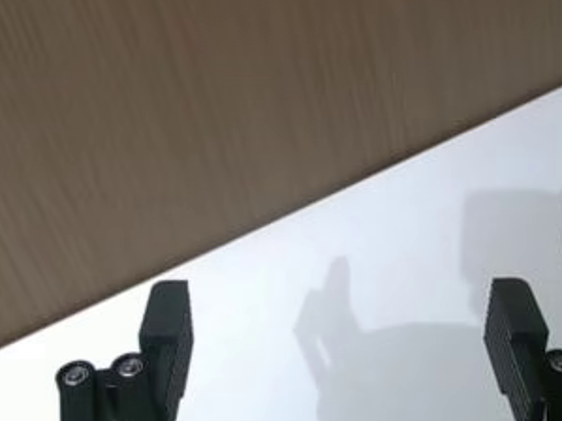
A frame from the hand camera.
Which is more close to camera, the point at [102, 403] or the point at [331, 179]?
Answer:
The point at [102, 403]
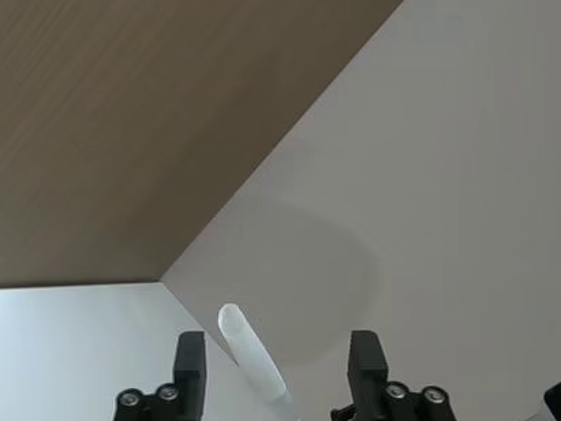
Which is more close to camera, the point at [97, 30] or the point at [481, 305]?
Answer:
The point at [97, 30]
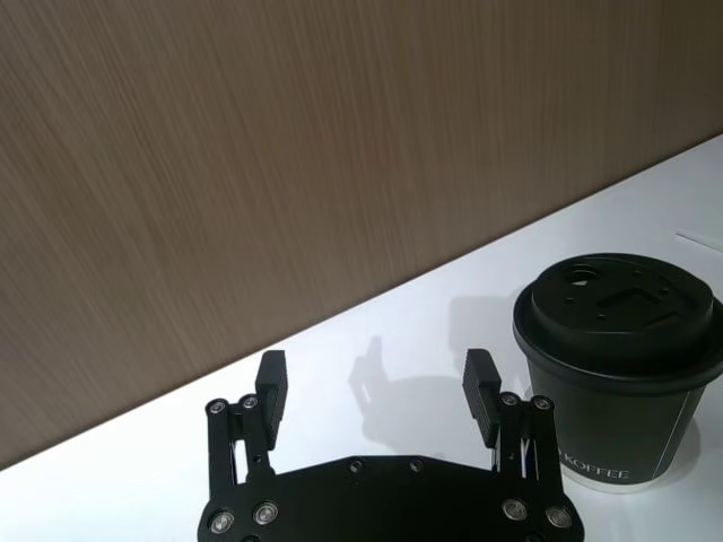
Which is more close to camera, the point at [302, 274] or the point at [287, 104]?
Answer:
The point at [287, 104]
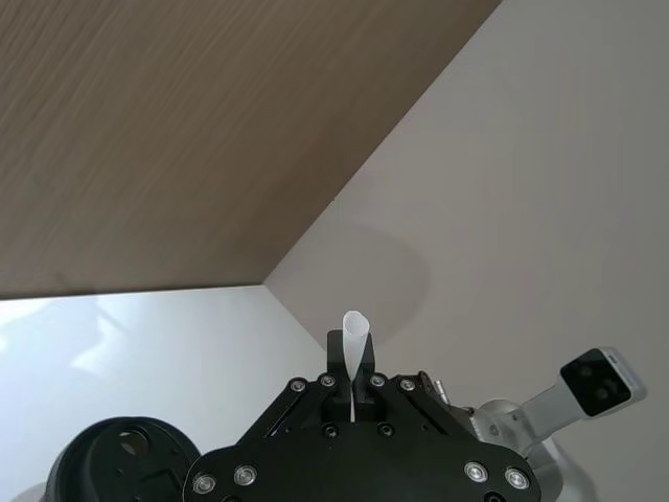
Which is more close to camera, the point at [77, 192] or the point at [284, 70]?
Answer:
The point at [77, 192]
